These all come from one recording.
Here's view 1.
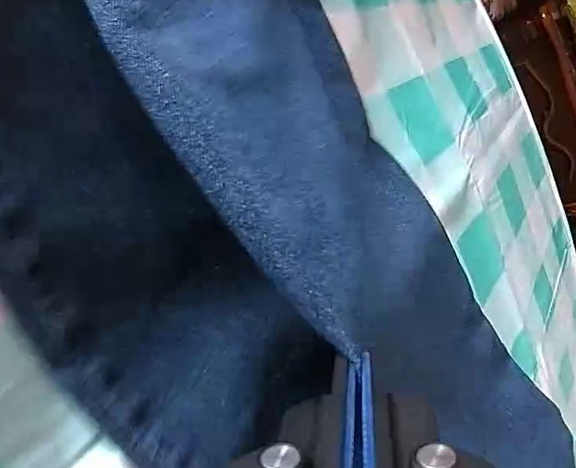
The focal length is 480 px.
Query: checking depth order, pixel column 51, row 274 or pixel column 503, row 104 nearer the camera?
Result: pixel column 51, row 274
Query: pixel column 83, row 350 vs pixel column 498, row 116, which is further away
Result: pixel column 498, row 116
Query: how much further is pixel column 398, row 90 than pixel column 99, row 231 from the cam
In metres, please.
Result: about 0.185 m
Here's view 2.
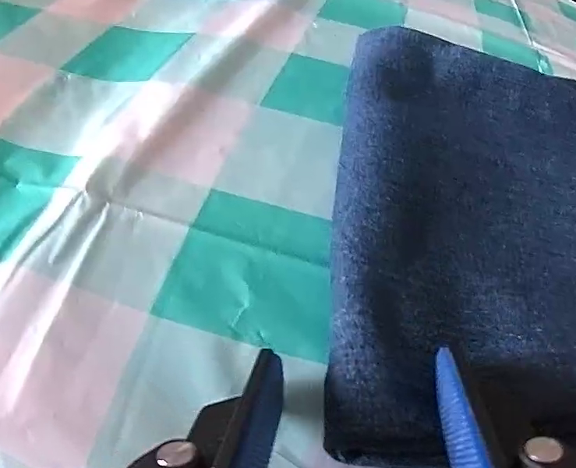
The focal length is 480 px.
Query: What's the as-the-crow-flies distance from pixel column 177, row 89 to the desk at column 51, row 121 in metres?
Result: about 0.063 m
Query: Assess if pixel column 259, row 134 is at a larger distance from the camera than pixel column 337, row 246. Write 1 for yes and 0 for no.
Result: 1
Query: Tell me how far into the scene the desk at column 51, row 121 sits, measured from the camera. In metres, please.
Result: about 0.200 m
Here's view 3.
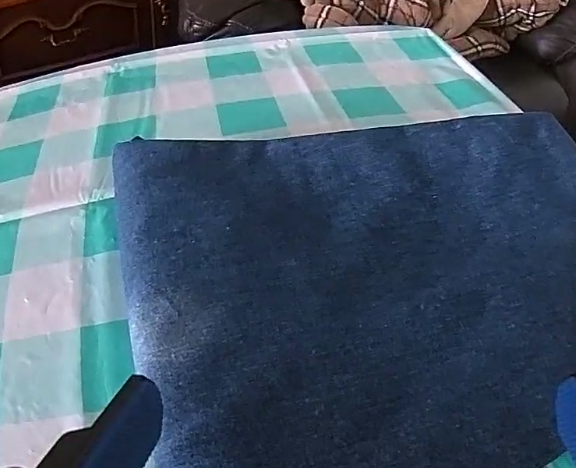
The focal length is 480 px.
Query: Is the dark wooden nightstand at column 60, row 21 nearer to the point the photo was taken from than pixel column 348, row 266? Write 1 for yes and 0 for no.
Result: 0
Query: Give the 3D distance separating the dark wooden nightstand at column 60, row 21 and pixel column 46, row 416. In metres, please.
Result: about 1.042 m
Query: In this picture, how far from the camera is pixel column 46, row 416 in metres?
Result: about 0.224 m
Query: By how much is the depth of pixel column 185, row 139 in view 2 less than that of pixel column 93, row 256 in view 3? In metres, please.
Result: 0.107 m
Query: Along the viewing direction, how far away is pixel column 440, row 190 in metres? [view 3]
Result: about 0.301 m
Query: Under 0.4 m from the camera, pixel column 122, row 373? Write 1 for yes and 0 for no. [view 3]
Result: 1
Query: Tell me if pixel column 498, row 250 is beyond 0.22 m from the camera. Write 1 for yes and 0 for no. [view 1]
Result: 1
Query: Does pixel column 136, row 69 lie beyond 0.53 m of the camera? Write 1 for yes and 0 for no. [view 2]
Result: 0
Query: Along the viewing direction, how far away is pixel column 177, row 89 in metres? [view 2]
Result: about 0.222 m
